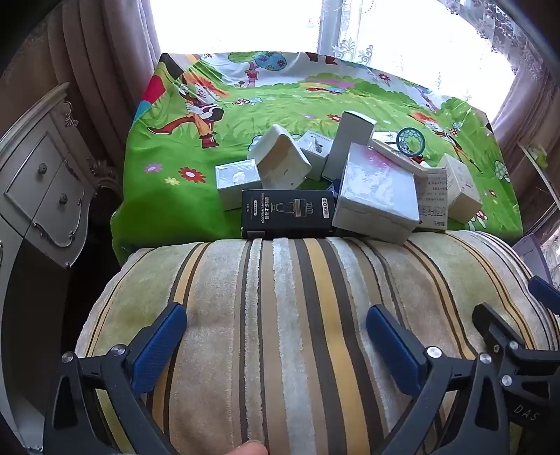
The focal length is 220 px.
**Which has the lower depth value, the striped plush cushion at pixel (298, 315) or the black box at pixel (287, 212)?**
the striped plush cushion

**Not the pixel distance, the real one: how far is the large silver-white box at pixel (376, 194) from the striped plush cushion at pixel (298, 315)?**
0.108 metres

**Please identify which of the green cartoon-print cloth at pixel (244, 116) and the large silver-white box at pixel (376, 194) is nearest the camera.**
the large silver-white box

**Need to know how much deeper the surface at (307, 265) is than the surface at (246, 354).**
0.041 metres

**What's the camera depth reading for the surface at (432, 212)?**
0.189 metres

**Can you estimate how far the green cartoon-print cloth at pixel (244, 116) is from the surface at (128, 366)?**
0.398 metres

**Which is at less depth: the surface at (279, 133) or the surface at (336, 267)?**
the surface at (336, 267)

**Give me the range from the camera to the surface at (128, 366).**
0.057 metres

